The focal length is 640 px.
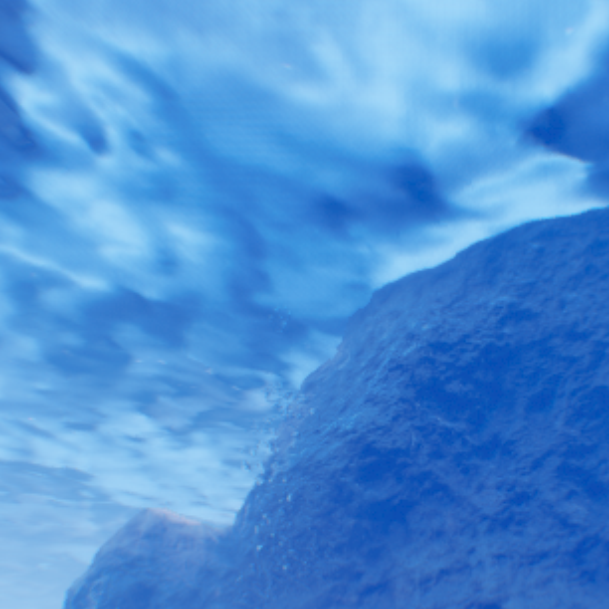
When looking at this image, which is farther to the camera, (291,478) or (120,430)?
(120,430)

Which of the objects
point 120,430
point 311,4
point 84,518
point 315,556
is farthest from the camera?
point 84,518

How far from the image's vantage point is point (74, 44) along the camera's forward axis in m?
9.77

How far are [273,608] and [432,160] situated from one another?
8.09 meters

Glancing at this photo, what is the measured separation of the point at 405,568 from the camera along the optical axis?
10.1 metres

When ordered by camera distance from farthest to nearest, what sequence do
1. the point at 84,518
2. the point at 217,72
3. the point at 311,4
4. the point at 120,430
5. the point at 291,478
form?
the point at 84,518, the point at 120,430, the point at 291,478, the point at 217,72, the point at 311,4

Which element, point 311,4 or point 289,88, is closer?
point 311,4

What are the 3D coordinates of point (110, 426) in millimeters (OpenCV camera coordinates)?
(-5516, 3717, 19616)

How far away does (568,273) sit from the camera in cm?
1146

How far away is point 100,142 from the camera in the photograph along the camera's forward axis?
36.3ft

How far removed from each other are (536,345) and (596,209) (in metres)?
2.85

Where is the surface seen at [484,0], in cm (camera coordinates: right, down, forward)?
(243, -391, 882)

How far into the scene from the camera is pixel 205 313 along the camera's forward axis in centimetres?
1479

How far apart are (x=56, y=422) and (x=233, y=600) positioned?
10.4 m

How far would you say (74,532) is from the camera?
28.5 m

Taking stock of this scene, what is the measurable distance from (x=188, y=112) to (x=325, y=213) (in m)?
2.87

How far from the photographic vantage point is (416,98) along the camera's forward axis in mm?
10069

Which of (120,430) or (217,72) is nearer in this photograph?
(217,72)

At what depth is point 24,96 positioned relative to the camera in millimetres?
10474

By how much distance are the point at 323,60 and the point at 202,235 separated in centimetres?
430

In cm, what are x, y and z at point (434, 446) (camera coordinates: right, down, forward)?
(234, 255, 1094)

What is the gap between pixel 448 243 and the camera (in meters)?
12.7

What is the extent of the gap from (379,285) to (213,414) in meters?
7.59
